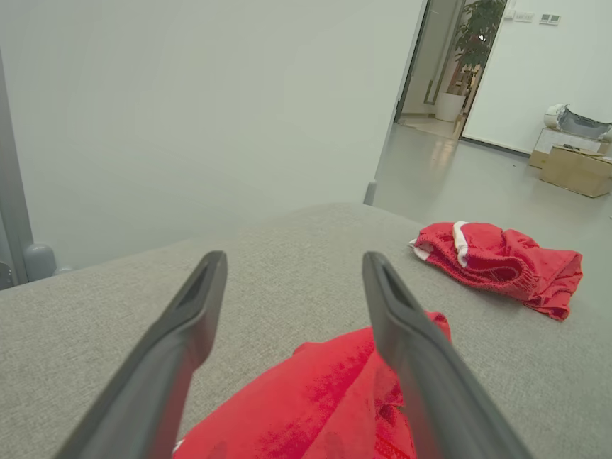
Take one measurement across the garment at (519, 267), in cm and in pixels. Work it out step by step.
Actual size ≈ 18.1 cm
Opposite edges: (422, 230), (575, 289)
Apparent size = sqrt((575 - 422)^2 + (289 - 230)^2) = 164 px
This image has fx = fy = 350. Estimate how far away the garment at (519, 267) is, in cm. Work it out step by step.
Distance from the camera = focal length * actual size / apparent size = 350 * 18.1 / 164 = 38.6 cm
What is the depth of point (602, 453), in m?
0.216
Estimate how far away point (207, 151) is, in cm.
68.5
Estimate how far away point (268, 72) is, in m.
0.706
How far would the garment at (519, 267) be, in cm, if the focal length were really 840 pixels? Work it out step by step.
Distance from the camera = focal length * actual size / apparent size = 840 * 18.1 / 164 = 92.7 cm
